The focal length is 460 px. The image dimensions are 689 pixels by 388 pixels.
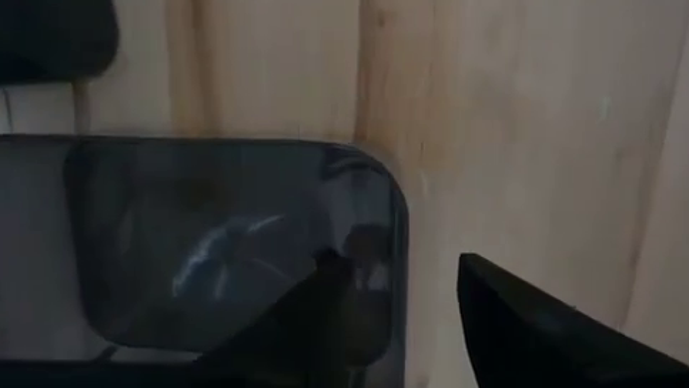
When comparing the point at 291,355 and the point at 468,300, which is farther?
the point at 468,300

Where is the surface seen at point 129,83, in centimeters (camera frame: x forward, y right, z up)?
(23.0, -10.4, 5.4)

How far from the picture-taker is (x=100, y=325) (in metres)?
0.27

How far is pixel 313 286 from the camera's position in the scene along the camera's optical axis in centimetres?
8.6

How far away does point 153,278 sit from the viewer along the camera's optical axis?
0.25m

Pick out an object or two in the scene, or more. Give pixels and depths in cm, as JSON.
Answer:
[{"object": "translucent dark grey plastic basket", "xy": [198, 243], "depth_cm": 24.4}]

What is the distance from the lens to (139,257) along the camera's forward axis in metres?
0.25

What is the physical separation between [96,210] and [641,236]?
10.70 inches

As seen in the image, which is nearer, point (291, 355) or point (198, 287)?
point (291, 355)

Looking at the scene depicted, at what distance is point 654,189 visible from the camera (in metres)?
0.20

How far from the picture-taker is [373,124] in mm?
215

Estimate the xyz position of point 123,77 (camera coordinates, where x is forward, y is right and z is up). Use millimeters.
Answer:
(229, -107, 56)

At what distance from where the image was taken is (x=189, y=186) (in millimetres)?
237

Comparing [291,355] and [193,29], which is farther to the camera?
[193,29]

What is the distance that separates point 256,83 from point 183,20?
0.04 meters

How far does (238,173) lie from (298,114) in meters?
0.04

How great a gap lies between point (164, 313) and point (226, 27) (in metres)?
0.15

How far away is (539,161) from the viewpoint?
206 millimetres
